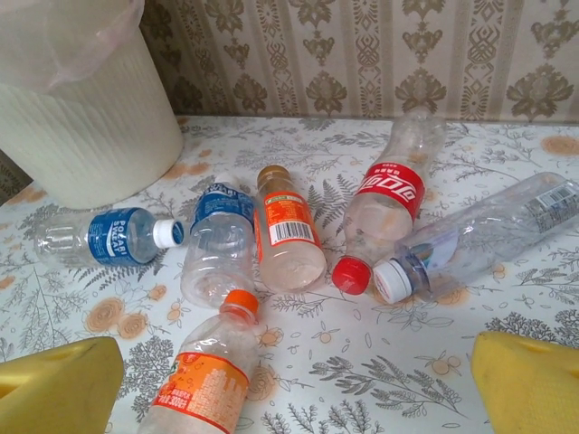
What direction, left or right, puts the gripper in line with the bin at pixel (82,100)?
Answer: left
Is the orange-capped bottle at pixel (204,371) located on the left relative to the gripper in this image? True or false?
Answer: true
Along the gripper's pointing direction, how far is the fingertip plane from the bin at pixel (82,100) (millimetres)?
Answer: 351 millimetres
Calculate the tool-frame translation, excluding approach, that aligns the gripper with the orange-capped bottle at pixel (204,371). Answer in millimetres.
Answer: 61 millimetres left, 126 millimetres down
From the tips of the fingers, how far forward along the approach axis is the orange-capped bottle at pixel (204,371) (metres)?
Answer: 0.104 metres
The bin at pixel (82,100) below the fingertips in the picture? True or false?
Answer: false
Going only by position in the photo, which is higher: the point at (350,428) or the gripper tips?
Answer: the gripper tips
